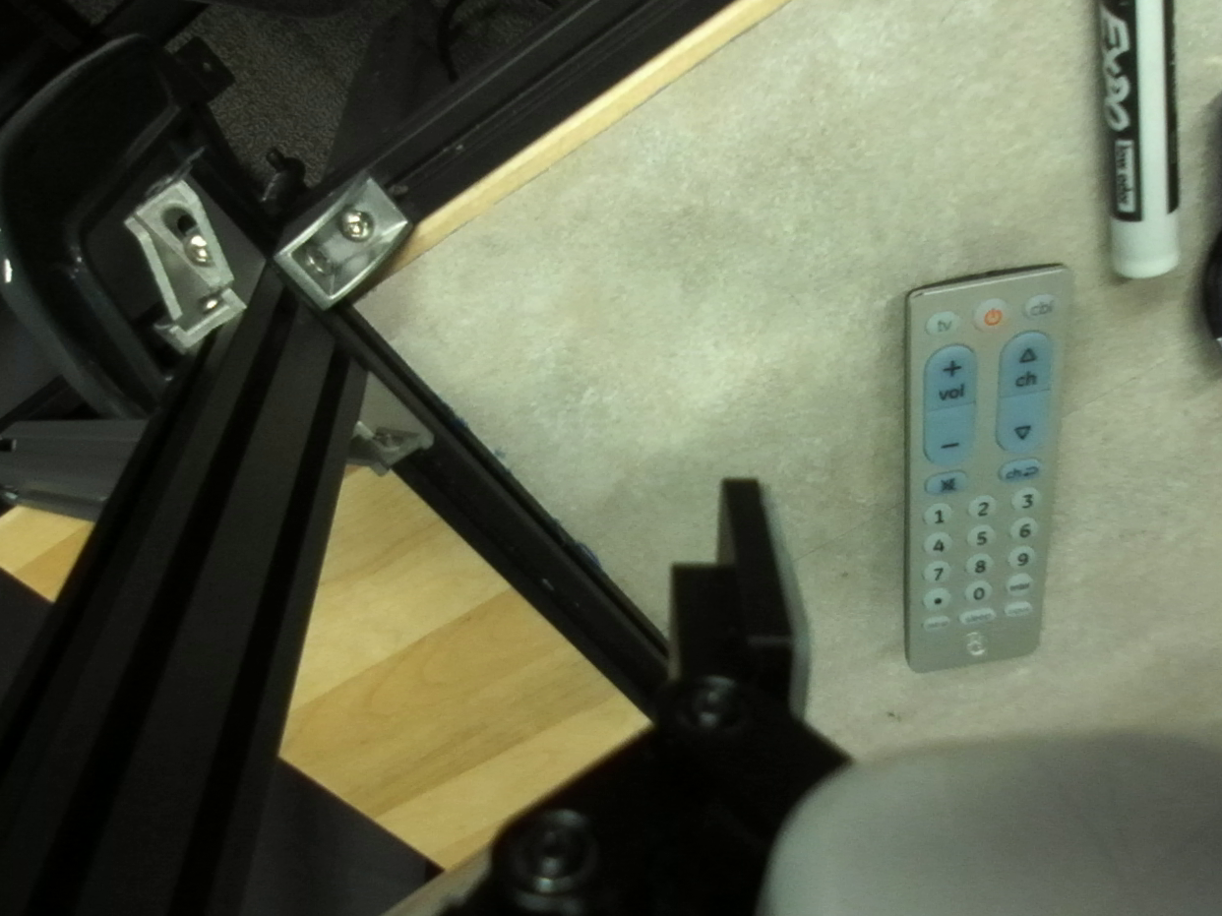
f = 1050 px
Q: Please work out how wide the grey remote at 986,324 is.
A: About 49 millimeters.
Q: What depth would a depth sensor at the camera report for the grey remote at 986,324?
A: About 307 millimeters.
